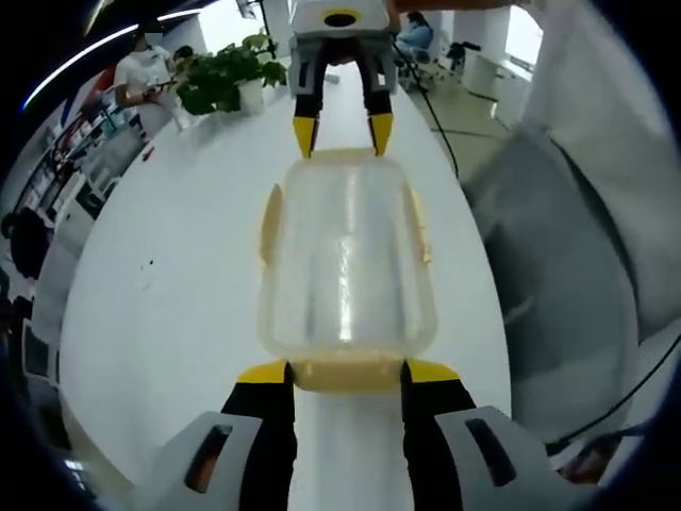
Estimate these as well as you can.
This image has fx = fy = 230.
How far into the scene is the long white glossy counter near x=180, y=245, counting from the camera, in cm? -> about 33.5 centimetres
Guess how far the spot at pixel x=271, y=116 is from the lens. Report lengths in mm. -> about 548 millimetres
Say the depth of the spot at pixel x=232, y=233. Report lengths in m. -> about 0.337 metres
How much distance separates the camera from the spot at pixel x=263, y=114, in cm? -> about 56.7 centimetres
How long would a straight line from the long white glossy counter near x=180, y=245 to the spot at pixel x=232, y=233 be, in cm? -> about 12.1 centimetres
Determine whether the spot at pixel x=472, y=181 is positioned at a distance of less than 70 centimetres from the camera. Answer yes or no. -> yes
